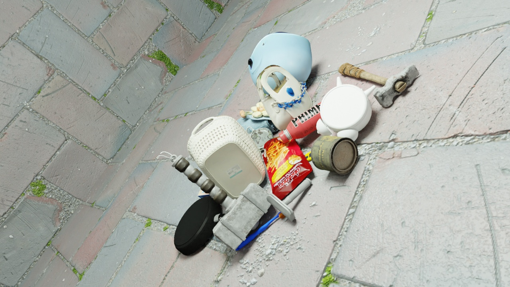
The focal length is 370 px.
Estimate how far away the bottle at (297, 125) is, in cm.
107.2
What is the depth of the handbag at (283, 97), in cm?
116.1
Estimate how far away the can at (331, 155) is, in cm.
89.7
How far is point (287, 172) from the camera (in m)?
1.031
